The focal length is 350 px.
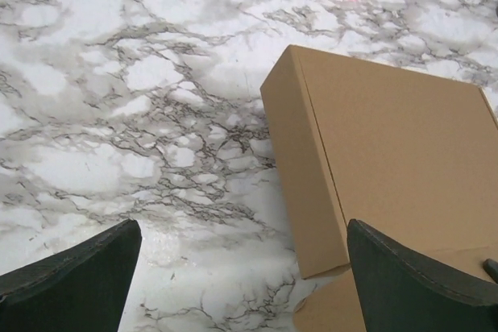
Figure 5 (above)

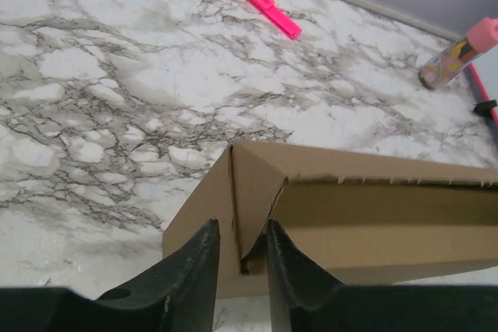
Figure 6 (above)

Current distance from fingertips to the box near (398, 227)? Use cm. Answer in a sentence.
The box near (398, 227) is located 10.4 cm from the end effector's fingertips.
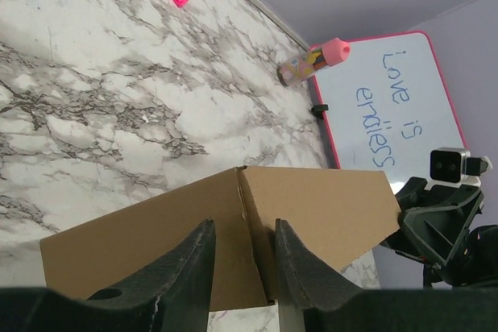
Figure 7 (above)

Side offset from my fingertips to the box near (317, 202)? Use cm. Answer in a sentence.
Laterally, the box near (317, 202) lies away from the gripper tips by 4.1 cm to the right.
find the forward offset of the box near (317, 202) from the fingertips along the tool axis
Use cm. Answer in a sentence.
The fingertips would draw level with the box near (317, 202) after a forward move of 4.0 cm.
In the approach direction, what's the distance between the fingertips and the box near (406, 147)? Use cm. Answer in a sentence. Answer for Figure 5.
Measured along the approach axis, the fingertips are short of the box near (406, 147) by 13.4 cm.
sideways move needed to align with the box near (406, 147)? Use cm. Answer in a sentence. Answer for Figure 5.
The horizontal offset in the image from the tool tip to the box near (406, 147) is 13.5 cm to the right.
